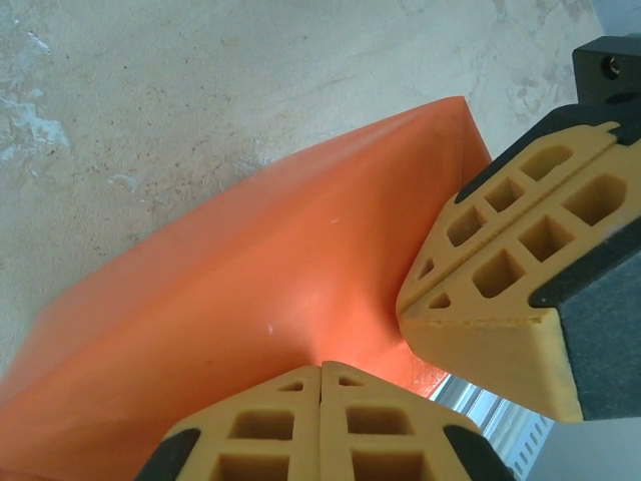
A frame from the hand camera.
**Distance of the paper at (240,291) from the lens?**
~8.4 centimeters

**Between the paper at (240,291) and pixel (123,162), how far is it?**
~16.3 centimeters

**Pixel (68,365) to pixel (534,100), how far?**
~46.0 centimeters

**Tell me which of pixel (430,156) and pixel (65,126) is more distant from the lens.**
pixel (65,126)

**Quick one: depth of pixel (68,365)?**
~7.2 centimeters

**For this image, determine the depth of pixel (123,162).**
~21.1 centimeters

